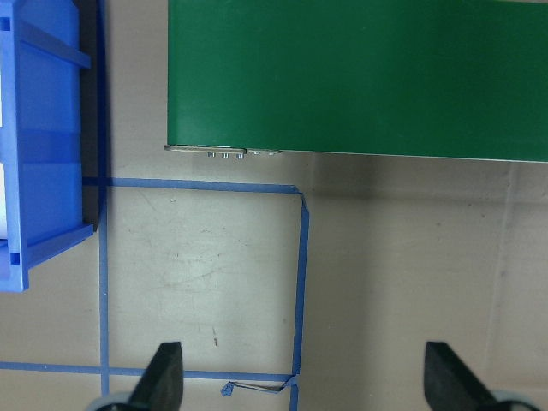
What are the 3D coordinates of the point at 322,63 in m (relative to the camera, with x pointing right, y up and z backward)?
(0.039, 0.135, -0.379)

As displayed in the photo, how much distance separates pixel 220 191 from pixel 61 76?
0.200 metres

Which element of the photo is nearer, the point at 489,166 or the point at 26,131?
the point at 26,131

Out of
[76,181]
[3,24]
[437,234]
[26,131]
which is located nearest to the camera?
[3,24]

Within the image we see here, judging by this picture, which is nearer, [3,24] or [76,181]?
[3,24]

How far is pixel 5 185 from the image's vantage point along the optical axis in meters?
0.337

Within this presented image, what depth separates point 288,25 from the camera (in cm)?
37.2

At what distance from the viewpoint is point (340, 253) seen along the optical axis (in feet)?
1.582

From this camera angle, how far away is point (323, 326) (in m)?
0.502

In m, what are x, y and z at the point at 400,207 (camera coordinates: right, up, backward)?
(0.140, -0.002, -0.471)

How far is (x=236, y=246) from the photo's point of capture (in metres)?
0.479

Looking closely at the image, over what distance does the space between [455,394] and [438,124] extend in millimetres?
319

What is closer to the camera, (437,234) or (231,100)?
(231,100)

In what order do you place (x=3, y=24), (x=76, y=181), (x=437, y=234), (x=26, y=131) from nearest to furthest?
(x=3, y=24), (x=26, y=131), (x=76, y=181), (x=437, y=234)

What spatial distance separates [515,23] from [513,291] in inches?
12.33

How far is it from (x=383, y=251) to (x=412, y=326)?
10.9 centimetres

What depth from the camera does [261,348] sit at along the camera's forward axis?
0.507 m

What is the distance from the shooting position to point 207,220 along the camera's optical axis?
0.472 metres

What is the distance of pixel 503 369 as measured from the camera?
1.710 feet

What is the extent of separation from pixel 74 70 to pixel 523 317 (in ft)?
1.984

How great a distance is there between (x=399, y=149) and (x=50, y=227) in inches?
13.95

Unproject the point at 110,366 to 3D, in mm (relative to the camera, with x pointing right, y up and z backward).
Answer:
(-217, -204, -507)

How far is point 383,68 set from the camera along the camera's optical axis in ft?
1.248
